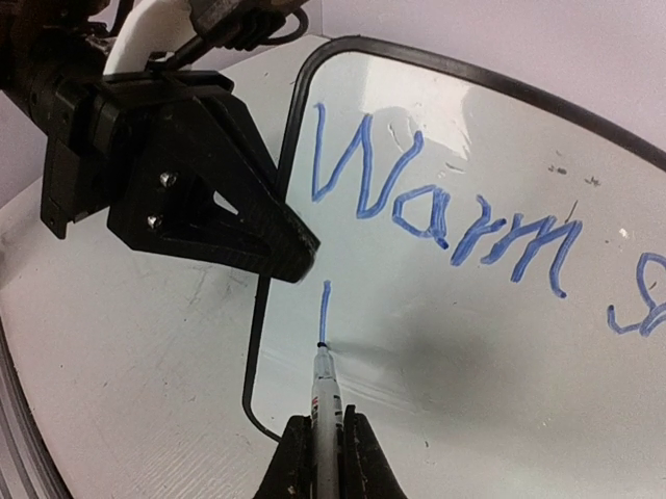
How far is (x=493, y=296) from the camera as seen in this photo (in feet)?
0.370

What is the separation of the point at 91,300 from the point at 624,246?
37.2 cm

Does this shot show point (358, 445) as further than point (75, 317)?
No

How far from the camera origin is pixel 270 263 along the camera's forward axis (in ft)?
0.449

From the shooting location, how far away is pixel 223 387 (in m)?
0.240

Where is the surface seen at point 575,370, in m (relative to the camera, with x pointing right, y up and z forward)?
(0.093, -0.044, 0.105)

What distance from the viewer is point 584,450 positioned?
11.2 centimetres

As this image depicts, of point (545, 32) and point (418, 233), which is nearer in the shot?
point (418, 233)

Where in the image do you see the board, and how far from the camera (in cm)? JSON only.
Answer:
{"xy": [500, 355], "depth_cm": 11.8}

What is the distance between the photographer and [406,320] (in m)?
0.131

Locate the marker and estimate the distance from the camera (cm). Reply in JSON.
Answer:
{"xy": [325, 406], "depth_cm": 9.8}

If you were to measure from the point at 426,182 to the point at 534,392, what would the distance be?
91mm

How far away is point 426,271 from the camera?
12.1cm

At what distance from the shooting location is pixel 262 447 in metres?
0.214

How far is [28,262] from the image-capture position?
31.2cm

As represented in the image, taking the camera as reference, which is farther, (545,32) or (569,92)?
(569,92)

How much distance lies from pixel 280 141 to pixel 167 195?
0.989ft

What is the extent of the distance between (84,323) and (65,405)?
0.077m

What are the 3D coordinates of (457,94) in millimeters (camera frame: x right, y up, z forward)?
(40, 48, 97)
